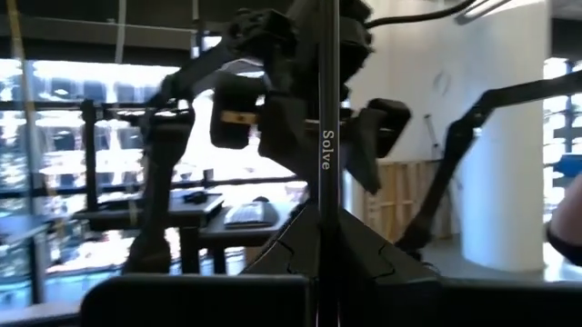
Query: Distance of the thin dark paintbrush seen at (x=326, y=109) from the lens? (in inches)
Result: Approx. 3.5 in
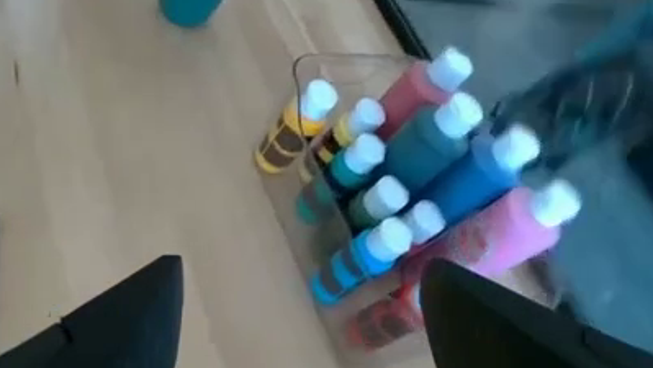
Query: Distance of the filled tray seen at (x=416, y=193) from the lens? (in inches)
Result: Approx. 17.7 in
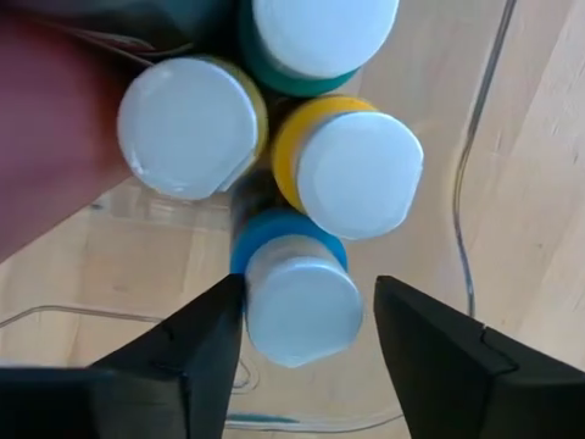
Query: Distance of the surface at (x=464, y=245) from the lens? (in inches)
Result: Approx. 8.1 in
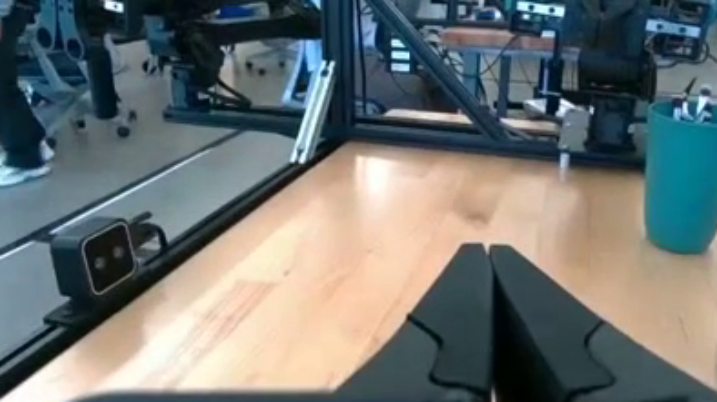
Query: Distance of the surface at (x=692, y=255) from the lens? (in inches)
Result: Approx. 19.3 in
